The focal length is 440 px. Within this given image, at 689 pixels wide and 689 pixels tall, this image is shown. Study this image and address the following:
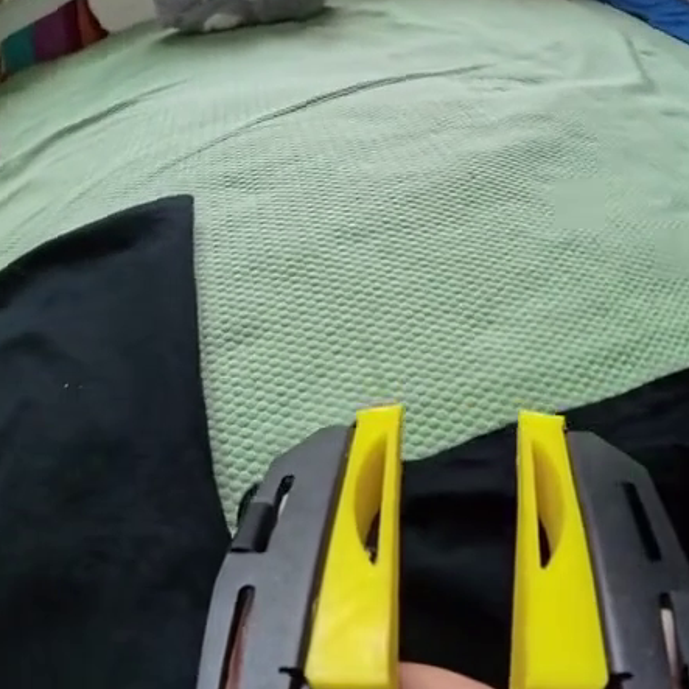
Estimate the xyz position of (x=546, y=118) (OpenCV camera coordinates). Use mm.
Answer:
(234, -299, 490)

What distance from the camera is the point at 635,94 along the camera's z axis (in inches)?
22.42

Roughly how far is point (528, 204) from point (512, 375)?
20.1 cm

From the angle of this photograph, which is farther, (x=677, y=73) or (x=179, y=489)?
(x=677, y=73)

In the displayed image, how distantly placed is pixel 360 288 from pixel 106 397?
19.5 cm

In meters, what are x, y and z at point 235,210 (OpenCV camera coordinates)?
(-0.105, -0.126, 0.412)

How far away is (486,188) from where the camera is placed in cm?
40.3

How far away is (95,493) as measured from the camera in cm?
23.9

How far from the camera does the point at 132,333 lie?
11.98 inches

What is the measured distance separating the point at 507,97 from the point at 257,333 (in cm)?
48.4

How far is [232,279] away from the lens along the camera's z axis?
357 millimetres

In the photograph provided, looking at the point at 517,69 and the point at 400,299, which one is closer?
the point at 400,299

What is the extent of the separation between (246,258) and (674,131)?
23.86 inches

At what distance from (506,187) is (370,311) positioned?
20.4cm

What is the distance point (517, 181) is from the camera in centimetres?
41.1

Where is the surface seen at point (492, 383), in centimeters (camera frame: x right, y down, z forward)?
(9.8, 2.4, 28.2)

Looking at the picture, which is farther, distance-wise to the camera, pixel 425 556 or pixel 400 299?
pixel 400 299

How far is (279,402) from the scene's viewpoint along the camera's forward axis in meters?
0.29

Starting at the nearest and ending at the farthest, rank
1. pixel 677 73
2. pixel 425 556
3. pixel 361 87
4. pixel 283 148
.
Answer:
pixel 425 556 < pixel 283 148 < pixel 361 87 < pixel 677 73

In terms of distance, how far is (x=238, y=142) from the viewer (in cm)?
49.7

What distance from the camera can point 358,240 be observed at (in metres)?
0.37

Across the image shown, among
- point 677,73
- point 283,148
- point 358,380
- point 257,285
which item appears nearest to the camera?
point 358,380

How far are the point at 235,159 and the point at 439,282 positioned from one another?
11.14 inches
